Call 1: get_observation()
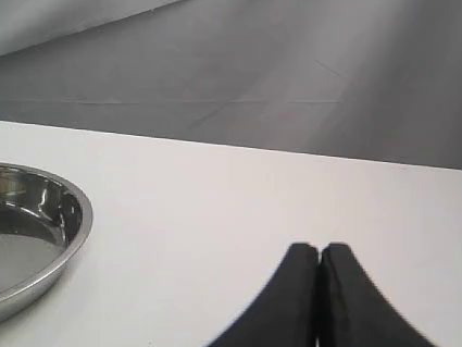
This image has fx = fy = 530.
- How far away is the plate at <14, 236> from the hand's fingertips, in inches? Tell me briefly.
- 17.7 inches in a straight line.
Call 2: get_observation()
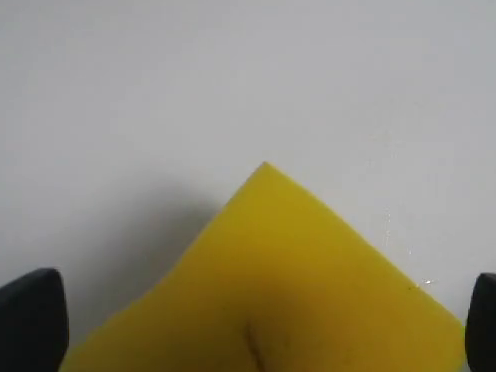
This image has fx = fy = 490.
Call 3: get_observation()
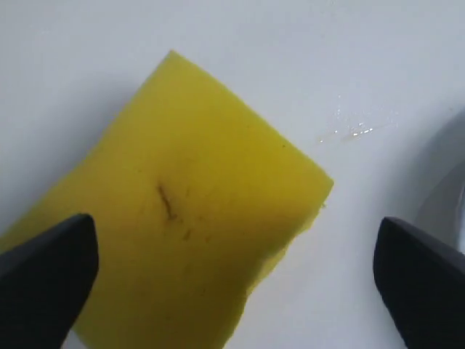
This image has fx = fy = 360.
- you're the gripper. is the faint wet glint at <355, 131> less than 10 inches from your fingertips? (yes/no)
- Yes.
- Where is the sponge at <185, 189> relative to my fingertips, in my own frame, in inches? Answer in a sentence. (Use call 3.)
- The move is 0.8 inches to the left, 0.5 inches up and 1.2 inches forward.
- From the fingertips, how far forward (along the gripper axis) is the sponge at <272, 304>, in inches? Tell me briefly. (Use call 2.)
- 1.6 inches or so.
